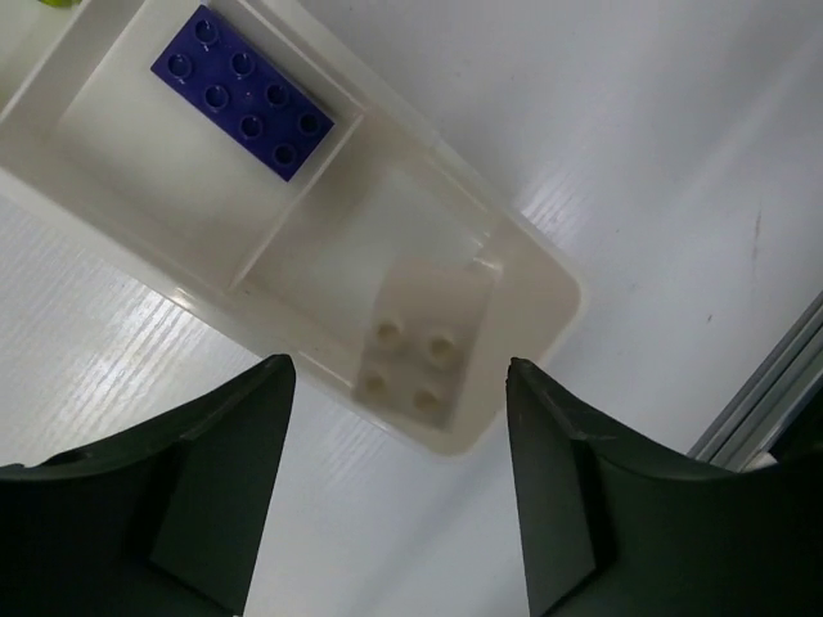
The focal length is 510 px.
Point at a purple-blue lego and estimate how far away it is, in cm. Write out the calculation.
Pixel: (207, 63)
Edges: (218, 124), (269, 63)
Size in pixels = sqrt((269 - 218)^2 + (124 - 63)^2) = 80 px
True size ≈ 3.1 cm
Depth = focal length * true size / size in pixels = 510 * 3.1 / 80 = 19.8 cm
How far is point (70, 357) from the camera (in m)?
0.22
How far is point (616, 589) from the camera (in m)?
0.07
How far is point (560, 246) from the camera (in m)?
0.27
